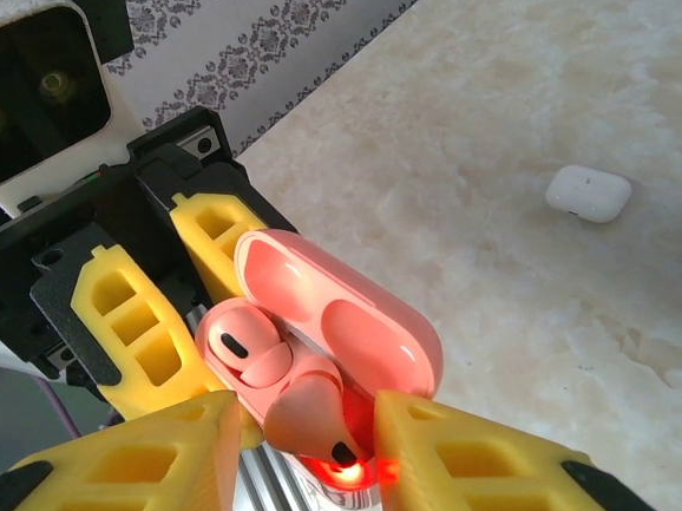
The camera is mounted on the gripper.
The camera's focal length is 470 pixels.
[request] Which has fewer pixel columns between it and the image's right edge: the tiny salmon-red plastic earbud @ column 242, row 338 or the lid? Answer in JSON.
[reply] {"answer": "the lid"}
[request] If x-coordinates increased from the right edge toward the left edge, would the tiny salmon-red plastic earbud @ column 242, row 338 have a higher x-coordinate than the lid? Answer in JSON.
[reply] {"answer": "yes"}
